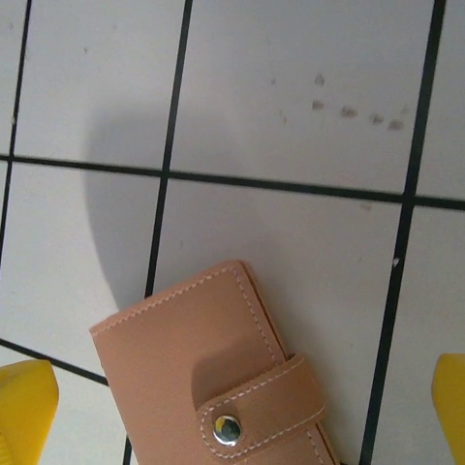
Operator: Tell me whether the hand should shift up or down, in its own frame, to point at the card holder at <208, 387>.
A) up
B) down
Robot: B) down
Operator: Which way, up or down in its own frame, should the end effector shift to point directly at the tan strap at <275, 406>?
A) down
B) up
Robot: A) down
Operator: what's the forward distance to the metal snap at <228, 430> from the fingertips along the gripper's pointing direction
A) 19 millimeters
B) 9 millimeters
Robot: A) 19 millimeters
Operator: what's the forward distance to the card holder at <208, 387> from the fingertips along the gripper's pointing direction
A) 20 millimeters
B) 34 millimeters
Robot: B) 34 millimeters
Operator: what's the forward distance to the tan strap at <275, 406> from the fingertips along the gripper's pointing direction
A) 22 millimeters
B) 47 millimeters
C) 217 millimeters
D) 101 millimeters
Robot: A) 22 millimeters
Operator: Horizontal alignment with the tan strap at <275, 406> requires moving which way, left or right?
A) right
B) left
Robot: A) right
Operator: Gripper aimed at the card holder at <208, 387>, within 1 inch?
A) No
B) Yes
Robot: A) No
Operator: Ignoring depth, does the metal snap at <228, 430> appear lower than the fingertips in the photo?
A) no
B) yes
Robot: B) yes
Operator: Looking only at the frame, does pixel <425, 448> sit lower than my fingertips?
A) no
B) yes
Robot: B) yes
